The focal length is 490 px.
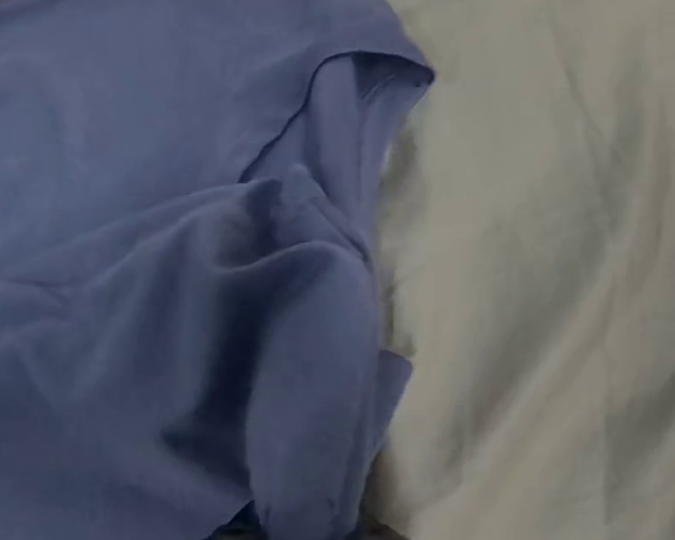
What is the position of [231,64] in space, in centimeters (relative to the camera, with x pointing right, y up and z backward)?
(-4.8, 9.7, -21.1)

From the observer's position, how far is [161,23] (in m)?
0.23

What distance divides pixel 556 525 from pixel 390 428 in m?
0.06

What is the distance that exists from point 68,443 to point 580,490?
16.7cm

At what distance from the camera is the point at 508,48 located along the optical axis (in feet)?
0.71

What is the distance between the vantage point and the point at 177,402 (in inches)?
5.58

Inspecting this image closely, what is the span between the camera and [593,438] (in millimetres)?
132

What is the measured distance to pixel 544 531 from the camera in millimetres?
120

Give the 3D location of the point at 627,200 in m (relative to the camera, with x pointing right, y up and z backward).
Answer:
(0.116, 0.029, -0.172)

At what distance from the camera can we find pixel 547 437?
133mm

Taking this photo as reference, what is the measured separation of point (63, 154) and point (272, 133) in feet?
0.32

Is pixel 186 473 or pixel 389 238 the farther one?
pixel 389 238

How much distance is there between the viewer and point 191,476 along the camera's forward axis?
138 millimetres

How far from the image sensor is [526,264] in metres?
0.16

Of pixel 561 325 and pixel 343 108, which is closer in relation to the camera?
pixel 561 325

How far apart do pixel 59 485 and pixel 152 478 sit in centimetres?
3.6

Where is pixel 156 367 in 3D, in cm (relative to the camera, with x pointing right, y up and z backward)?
(-5.8, -3.1, -14.6)

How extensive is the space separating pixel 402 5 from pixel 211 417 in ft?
0.72

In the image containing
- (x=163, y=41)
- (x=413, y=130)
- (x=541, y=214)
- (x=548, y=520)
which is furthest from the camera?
(x=163, y=41)

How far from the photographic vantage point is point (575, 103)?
19.7cm

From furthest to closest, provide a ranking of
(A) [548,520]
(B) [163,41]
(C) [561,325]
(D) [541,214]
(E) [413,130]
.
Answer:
(B) [163,41] > (E) [413,130] > (D) [541,214] > (C) [561,325] > (A) [548,520]

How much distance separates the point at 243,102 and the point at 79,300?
10.6 cm
